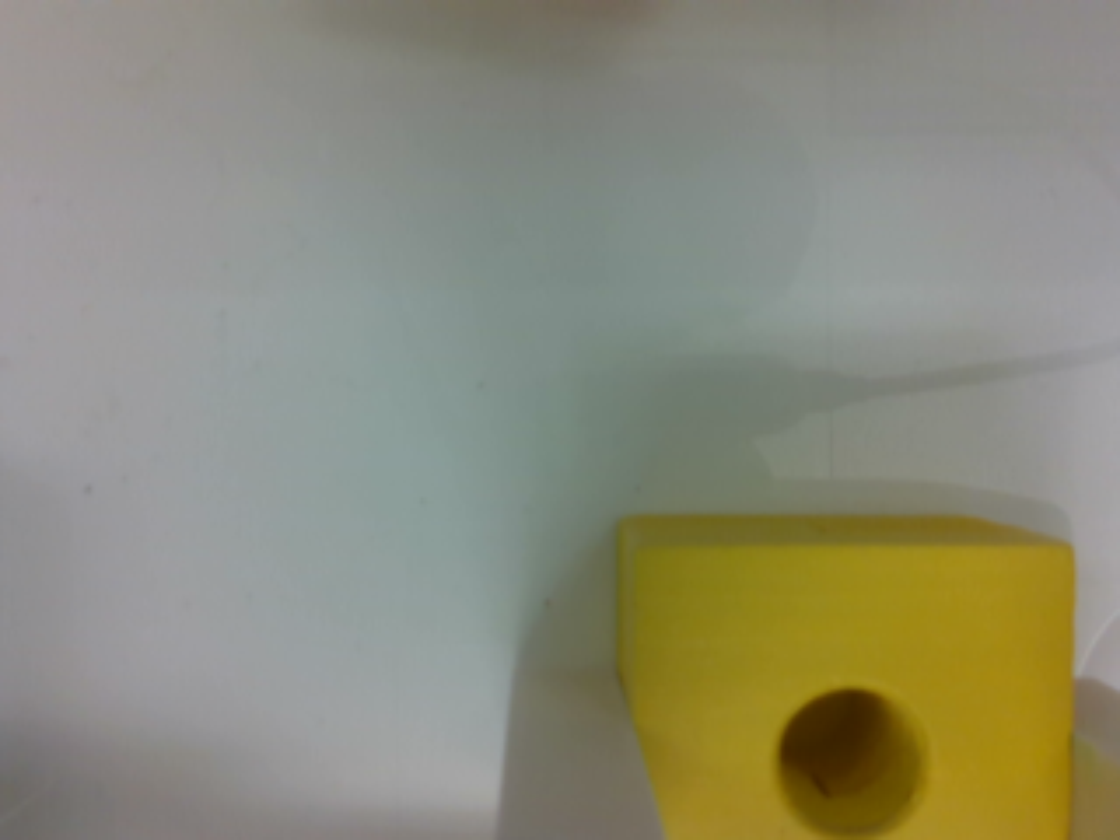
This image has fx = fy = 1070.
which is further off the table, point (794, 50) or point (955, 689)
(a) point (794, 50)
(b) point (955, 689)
(b)

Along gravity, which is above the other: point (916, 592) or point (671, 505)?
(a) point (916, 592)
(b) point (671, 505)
(a)

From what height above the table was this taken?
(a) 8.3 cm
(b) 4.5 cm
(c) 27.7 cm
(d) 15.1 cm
(d)

